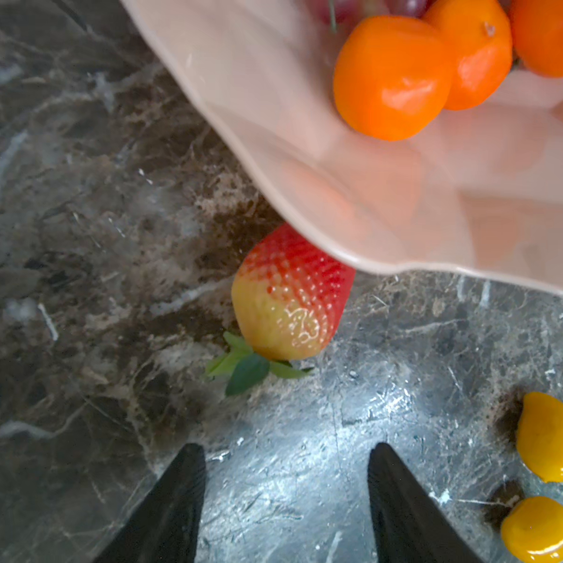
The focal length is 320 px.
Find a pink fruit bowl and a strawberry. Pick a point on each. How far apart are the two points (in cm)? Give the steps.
Pink fruit bowl: pixel (489, 198), depth ≈ 12.7 cm
Strawberry: pixel (292, 286), depth ≈ 10.2 cm
Difference across the image ≈ 8.6 cm
Depth difference = 12.7 − 10.2 = 2.5 cm
Straight-line distance = √(difference across the image² + depth difference²) = √(8.6² + 2.5²) = 9.0 cm
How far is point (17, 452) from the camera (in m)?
0.104
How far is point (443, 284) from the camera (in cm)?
16.0
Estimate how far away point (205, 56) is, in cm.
8.0
